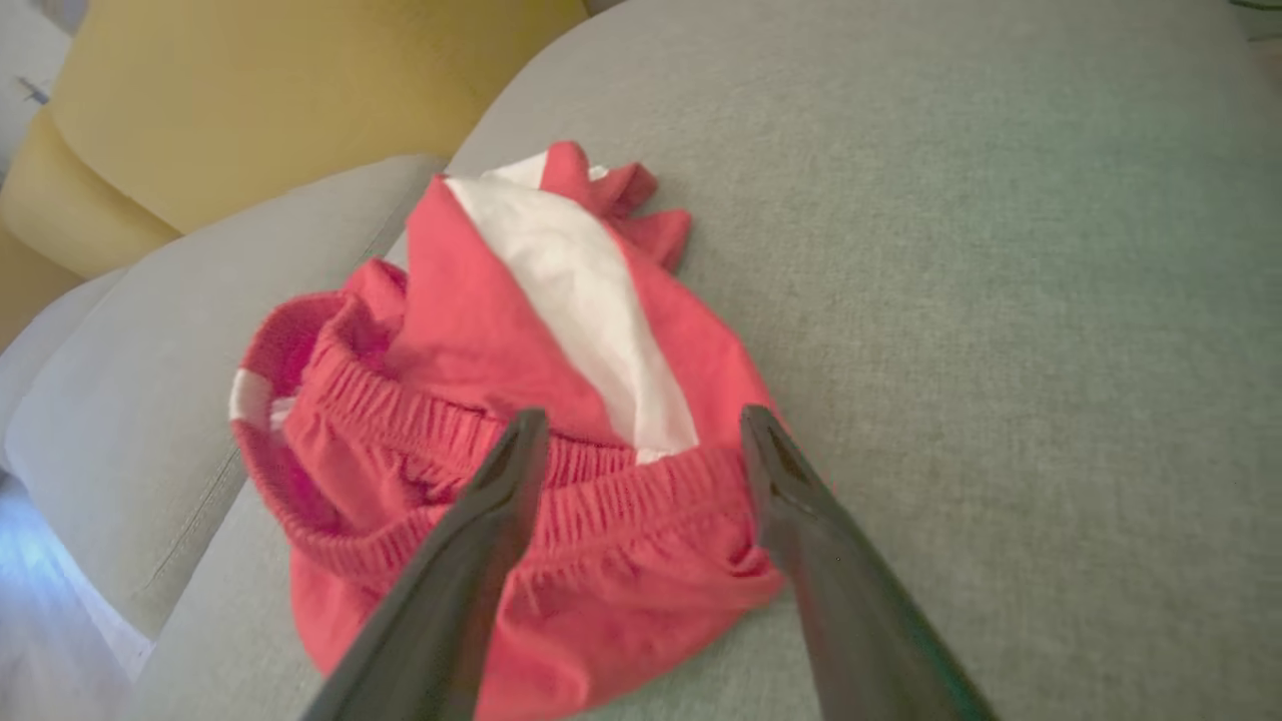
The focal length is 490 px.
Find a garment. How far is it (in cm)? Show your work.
Location: (470, 331)
Edges: (277, 519), (753, 365)
Size in the image = √((753 - 277)² + (519 - 365)²) = 500 px
Real size ≈ 13.8 cm
Distance = focal length × real size / size in the image = 490 × 13.8 / 500 = 13.5 cm
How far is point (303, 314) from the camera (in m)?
0.17
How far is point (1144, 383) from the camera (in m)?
0.12
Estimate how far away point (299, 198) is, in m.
0.67
